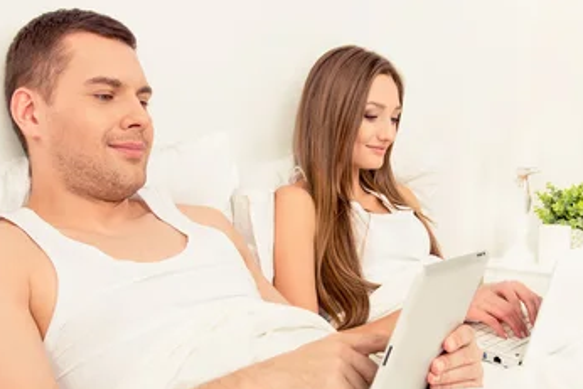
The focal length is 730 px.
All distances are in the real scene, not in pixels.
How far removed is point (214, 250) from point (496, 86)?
6.81 ft

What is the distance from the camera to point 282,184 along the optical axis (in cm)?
182

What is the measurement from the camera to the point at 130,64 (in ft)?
3.96

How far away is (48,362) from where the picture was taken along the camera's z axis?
0.91 metres

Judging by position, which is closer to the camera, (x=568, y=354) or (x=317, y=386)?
(x=317, y=386)

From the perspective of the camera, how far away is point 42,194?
1154mm

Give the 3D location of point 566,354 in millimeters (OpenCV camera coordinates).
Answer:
(519, 301, 1333)

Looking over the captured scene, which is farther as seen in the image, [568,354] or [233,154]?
[233,154]

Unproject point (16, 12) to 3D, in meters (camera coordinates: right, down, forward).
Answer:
(-0.45, -0.30, 1.23)

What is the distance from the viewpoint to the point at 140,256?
1.16m

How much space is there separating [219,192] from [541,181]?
222 cm

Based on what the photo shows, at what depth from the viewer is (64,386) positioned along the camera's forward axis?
1.02 metres

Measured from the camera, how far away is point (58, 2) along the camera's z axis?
1.31 meters

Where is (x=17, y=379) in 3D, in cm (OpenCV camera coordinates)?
(-31, 21, 85)

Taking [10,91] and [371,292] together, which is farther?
[371,292]

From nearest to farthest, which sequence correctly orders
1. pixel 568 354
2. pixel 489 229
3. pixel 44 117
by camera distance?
pixel 44 117, pixel 568 354, pixel 489 229

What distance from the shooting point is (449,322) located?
1.00 metres

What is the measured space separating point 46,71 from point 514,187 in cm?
243

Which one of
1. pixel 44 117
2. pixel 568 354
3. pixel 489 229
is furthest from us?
pixel 489 229

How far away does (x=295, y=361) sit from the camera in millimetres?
970

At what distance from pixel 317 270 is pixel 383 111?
18.3 inches

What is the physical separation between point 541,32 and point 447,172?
1.32 metres

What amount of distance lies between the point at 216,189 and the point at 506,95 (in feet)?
6.48
